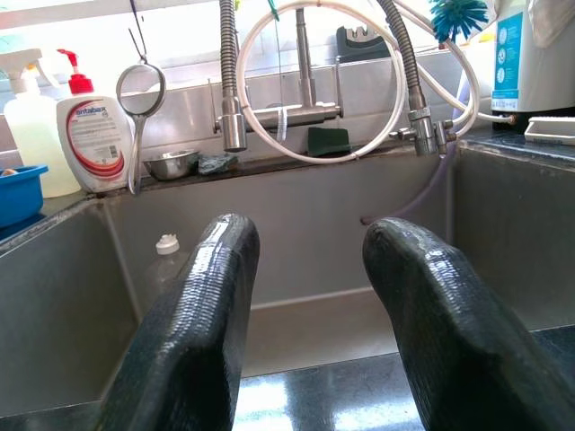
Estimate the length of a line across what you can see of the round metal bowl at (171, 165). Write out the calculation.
Actual size ≈ 7.0 cm
Edge pixels: (148, 170), (197, 160)
Size in pixels = √((197 - 148)² + (170 - 160)²) = 50 px
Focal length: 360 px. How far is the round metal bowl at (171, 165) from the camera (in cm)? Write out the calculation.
Distance = focal length · actual size / size in pixels = 360 · 7.0 / 50 = 50.4 cm
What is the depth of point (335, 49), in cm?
59.0
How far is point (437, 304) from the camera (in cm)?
6.3
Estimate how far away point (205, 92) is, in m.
0.54
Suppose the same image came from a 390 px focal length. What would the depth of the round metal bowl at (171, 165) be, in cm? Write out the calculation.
Distance = focal length · actual size / size in pixels = 390 · 7.0 / 50 = 54.6 cm
